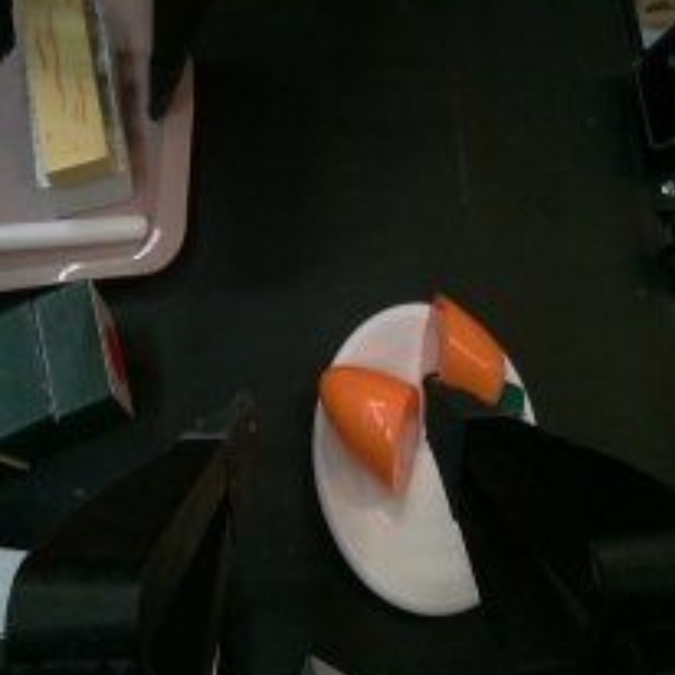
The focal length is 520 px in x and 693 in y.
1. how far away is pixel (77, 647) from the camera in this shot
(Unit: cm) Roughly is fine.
7 cm, roughly.
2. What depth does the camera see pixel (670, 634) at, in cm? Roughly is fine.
7 cm.
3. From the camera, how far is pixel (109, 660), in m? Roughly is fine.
I'd say 0.07 m.
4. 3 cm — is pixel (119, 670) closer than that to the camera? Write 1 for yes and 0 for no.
0
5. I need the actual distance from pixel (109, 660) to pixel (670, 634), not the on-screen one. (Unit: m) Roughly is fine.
Best guess: 0.08 m.
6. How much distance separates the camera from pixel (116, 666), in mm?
The depth is 68 mm.
